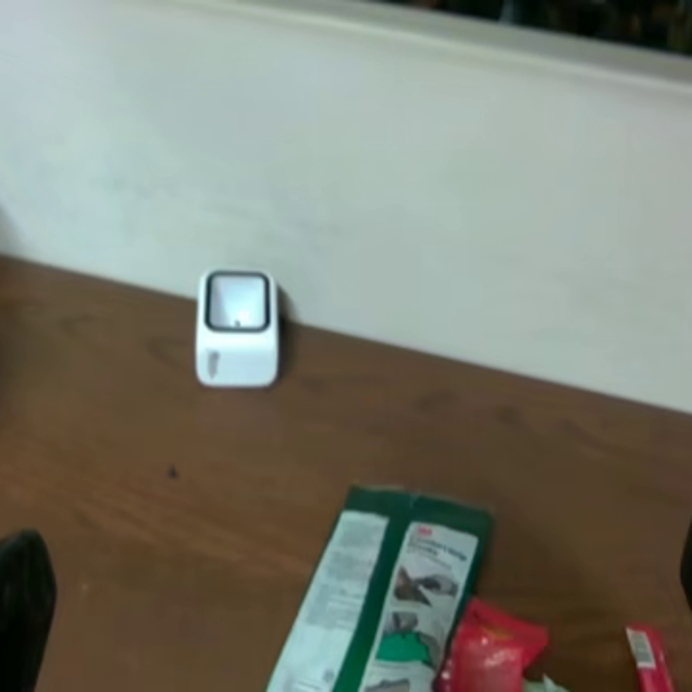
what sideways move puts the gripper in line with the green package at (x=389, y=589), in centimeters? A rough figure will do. right 3 centimeters
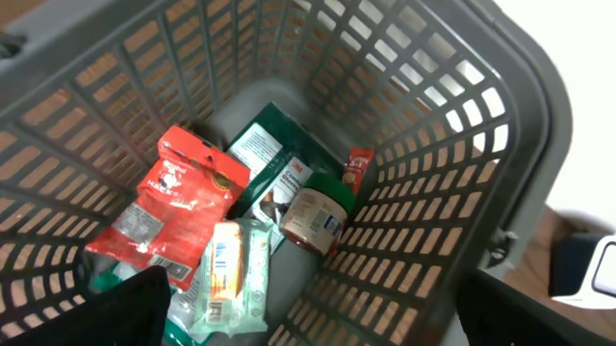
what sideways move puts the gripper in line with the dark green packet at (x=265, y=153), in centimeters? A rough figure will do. left 6 centimeters
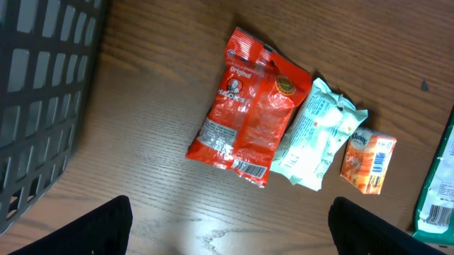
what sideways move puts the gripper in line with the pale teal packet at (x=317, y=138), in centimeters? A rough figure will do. right 11 centimeters
